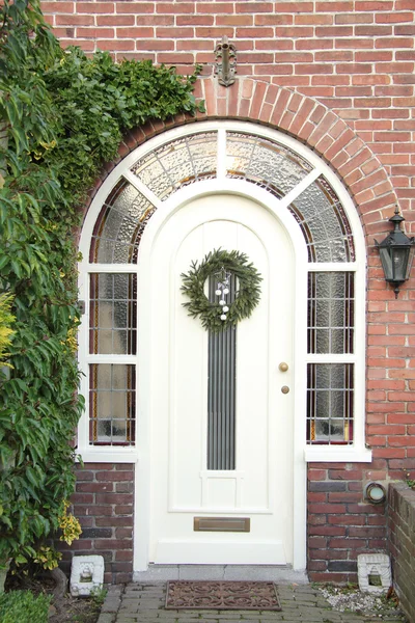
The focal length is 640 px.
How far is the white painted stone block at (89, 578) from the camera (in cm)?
405.9
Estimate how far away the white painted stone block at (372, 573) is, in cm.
408.2
